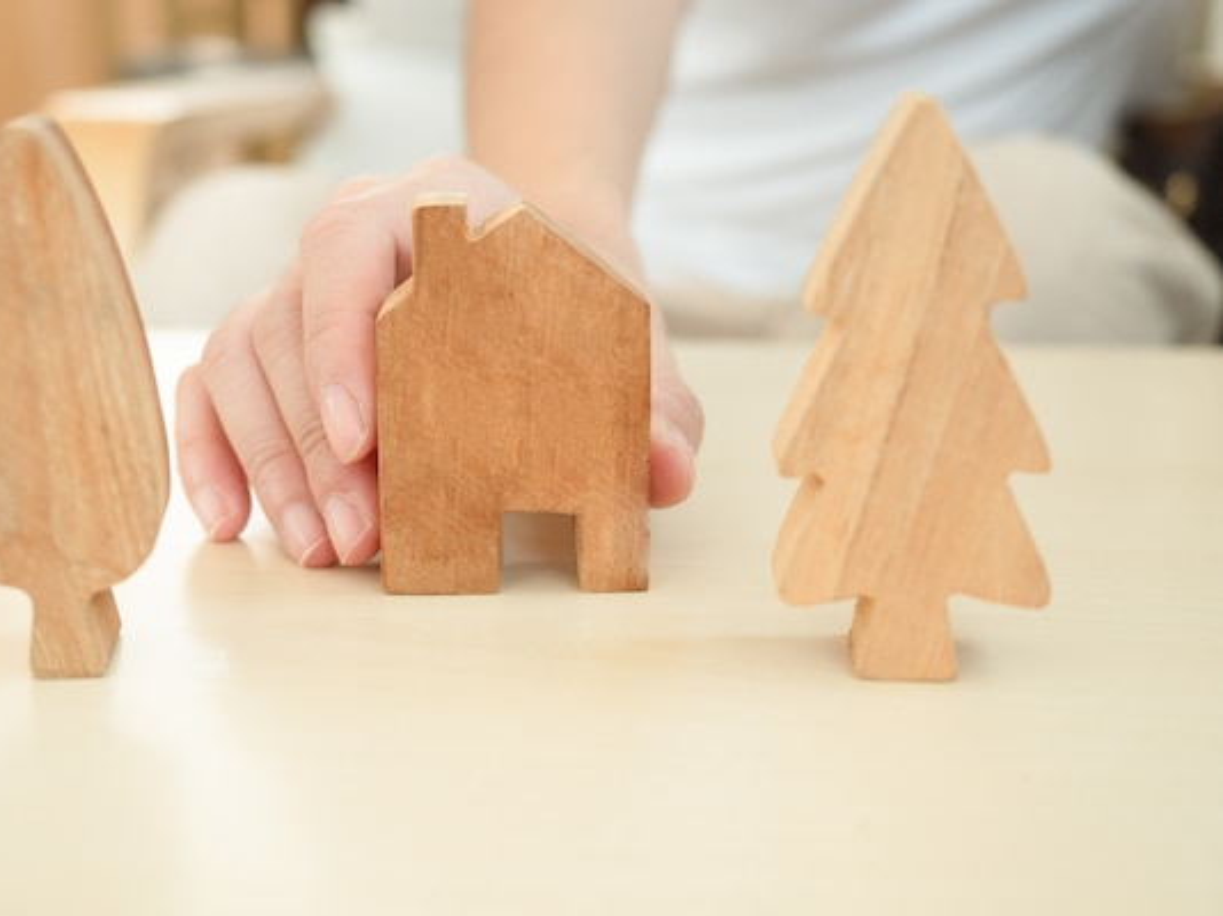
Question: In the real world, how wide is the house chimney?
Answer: The real width of the house chimney is roughly 1.2 cm.

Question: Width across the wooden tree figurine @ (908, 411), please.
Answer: A grasp on the wooden tree figurine @ (908, 411) requires a jaw opening of about 5.2 cm.

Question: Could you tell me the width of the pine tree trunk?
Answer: The pine tree trunk is approximately 2.3 cm in width.

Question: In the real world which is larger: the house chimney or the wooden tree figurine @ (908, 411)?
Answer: Size-wise, of the house chimney and the wooden tree figurine @ (908, 411), the bigger one is the wooden tree figurine.

